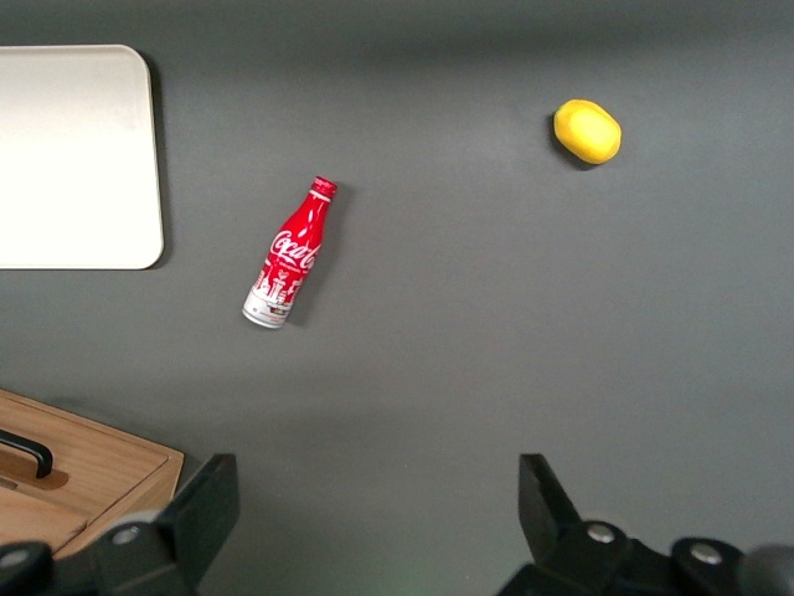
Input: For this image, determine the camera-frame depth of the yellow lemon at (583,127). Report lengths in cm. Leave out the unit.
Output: 54.0
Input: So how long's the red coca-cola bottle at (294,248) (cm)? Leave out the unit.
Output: 19.4
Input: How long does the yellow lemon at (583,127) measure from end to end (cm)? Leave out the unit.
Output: 8.3
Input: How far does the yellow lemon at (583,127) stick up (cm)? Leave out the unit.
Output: 3.4
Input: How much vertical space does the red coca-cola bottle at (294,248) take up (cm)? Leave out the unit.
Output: 4.1
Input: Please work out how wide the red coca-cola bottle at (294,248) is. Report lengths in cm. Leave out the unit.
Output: 5.4
